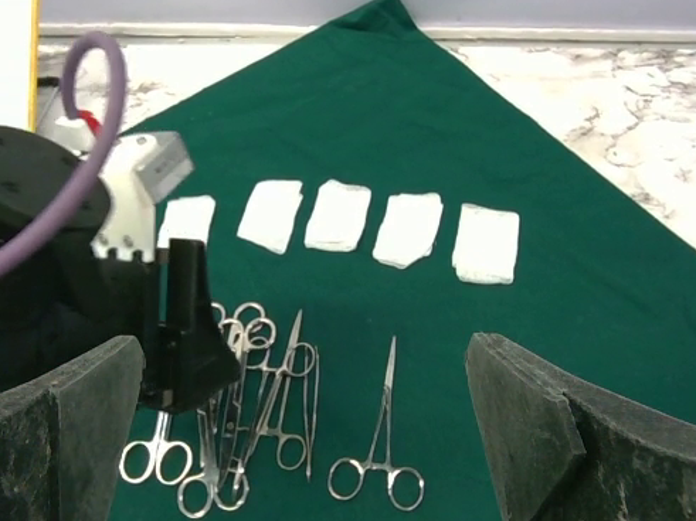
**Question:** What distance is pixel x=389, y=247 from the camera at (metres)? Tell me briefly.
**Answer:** 0.478 m.

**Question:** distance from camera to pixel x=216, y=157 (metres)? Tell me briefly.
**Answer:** The depth is 0.559 m.

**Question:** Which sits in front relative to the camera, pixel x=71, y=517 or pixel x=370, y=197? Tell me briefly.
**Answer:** Pixel x=71, y=517 is closer.

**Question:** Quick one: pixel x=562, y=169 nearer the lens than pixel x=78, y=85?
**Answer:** Yes

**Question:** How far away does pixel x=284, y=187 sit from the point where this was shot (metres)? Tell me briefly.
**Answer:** 0.528 m from the camera.

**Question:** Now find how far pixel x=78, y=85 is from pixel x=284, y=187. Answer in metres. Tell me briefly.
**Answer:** They're about 0.324 m apart.

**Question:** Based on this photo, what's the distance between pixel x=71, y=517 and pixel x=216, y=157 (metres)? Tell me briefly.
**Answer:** Looks like 0.488 m.

